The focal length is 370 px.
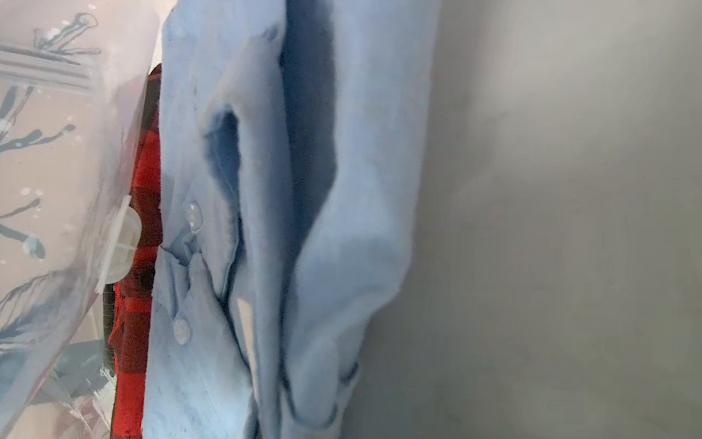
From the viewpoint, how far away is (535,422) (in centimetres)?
8.0

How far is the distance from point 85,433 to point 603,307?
30.81 inches

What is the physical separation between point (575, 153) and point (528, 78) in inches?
0.62

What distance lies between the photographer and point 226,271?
5.03 inches

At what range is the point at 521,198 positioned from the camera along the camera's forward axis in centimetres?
7.9

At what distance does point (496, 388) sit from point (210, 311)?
98mm

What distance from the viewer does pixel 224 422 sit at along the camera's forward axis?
129 mm

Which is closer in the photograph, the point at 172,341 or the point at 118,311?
the point at 172,341

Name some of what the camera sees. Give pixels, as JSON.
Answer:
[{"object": "blue shirt", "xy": [328, 183]}]

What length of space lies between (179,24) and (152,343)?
15.4 cm

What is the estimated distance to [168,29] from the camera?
17.7cm

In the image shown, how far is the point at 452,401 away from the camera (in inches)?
3.64

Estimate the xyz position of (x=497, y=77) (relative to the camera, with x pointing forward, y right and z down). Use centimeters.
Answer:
(8.1, 2.8, -2.6)

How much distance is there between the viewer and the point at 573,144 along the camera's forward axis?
0.073 m

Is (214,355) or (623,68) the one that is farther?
(214,355)

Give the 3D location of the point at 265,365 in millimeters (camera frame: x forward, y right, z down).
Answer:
(74, -18, 28)

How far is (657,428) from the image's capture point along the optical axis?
0.219ft

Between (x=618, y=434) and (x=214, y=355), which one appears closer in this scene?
(x=618, y=434)
